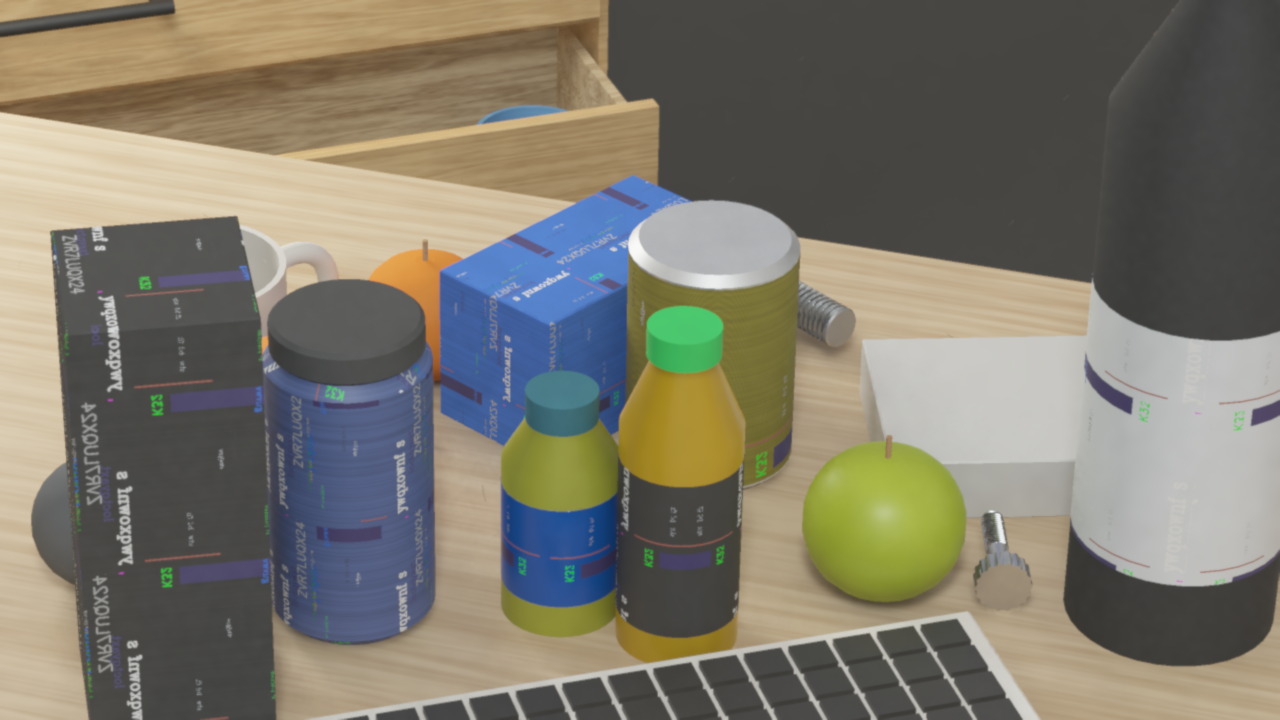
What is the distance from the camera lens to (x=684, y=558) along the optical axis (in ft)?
4.986

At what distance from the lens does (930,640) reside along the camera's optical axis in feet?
5.047

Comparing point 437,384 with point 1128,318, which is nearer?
point 1128,318

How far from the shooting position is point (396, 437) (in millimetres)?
1507

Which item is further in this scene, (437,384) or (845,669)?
(437,384)

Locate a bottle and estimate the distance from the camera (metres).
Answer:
(559, 511), 1.532 metres

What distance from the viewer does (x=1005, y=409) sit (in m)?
1.668

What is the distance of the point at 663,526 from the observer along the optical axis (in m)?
1.513

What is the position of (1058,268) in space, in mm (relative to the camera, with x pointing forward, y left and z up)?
(3120, -344, 75)

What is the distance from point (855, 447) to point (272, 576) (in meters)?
0.248

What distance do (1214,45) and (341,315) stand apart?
0.358m

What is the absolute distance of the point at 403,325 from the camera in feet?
4.931

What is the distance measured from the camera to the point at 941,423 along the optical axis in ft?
5.437

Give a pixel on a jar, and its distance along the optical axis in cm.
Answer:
(350, 461), 150.4 cm

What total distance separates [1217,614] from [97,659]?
451mm

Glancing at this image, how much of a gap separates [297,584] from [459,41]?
1342 mm

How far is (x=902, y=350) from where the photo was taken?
1710mm

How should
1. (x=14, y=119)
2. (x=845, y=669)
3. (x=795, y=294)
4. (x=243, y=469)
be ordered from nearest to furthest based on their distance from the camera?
(x=243, y=469) < (x=845, y=669) < (x=795, y=294) < (x=14, y=119)

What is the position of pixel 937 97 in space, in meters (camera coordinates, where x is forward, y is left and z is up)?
(3.382, -0.265, 0.234)
